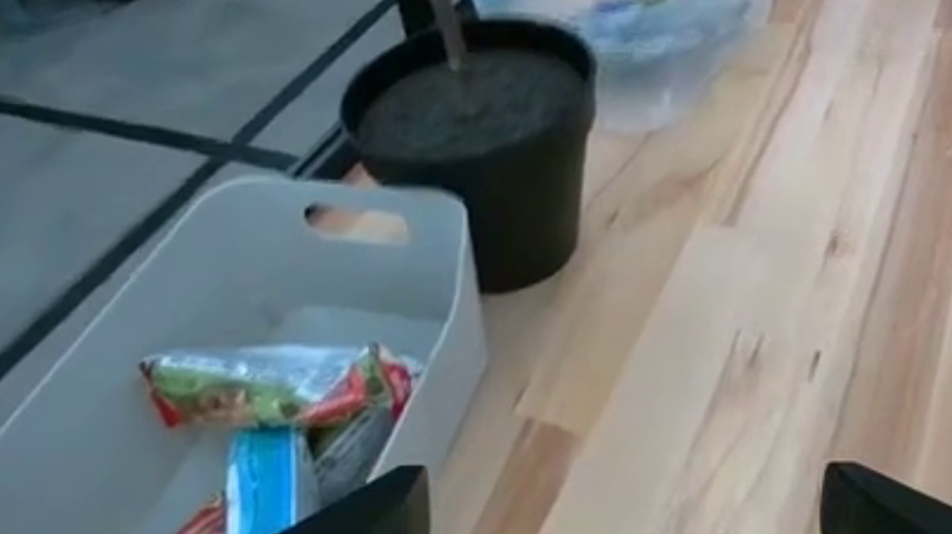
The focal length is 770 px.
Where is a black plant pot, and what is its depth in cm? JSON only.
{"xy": [473, 138], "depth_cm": 35.1}
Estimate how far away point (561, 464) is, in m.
0.334
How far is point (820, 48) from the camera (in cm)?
50.6
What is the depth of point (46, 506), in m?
0.297
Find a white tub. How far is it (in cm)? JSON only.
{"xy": [157, 443], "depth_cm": 34.6}
